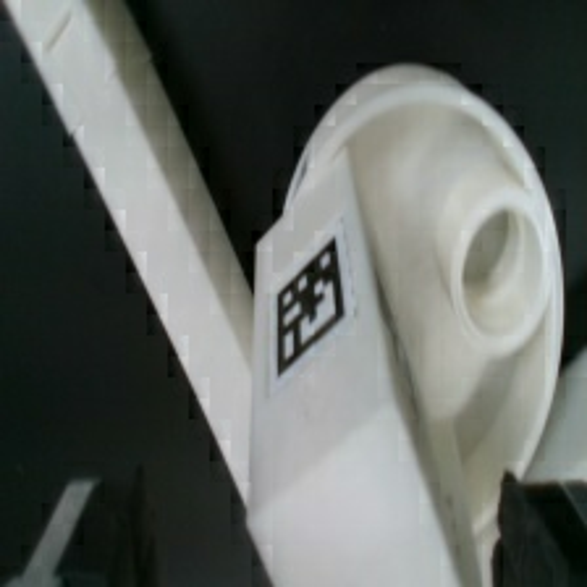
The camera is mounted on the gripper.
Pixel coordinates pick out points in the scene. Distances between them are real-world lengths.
The Euclidean distance from pixel column 483, row 166 to pixel column 200, row 82 measures 11cm.
The distance from the camera to pixel column 200, row 82 is 16cm.
The straight-line distance between pixel column 95, row 69 and pixel column 381, row 213 is 10cm.
Pixel column 95, row 69 is at a depth of 13cm.
